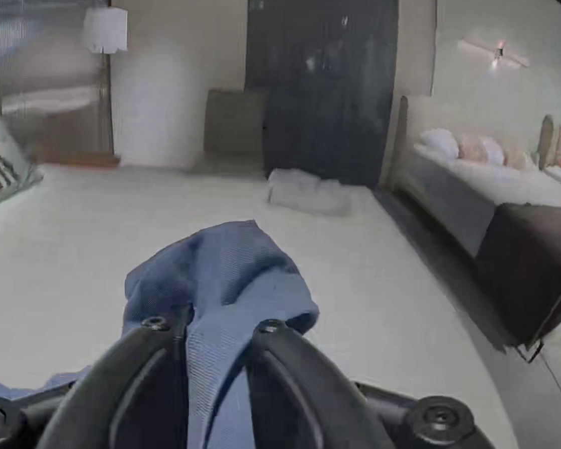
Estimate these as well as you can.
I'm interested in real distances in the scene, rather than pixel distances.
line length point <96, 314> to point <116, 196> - 23 in
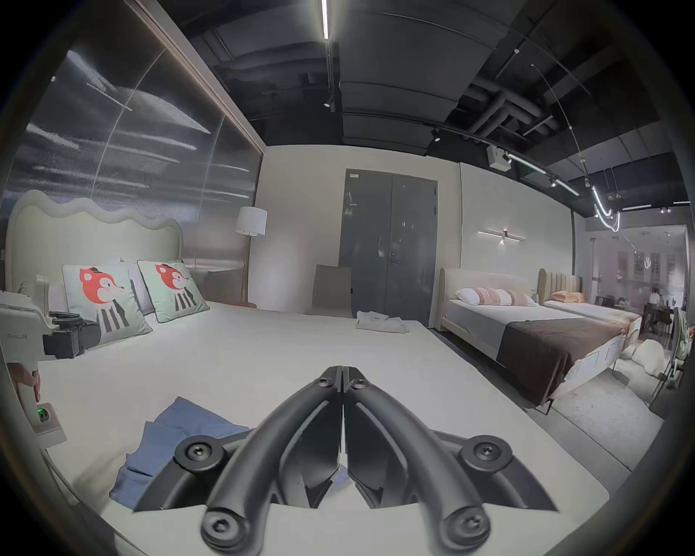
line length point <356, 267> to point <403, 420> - 114 in
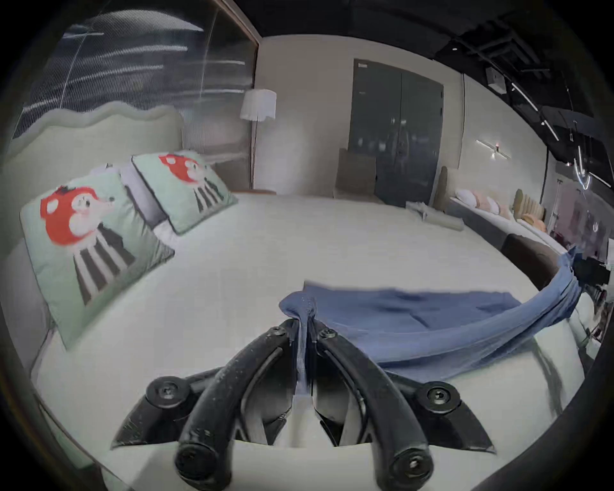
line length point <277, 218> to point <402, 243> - 19 in
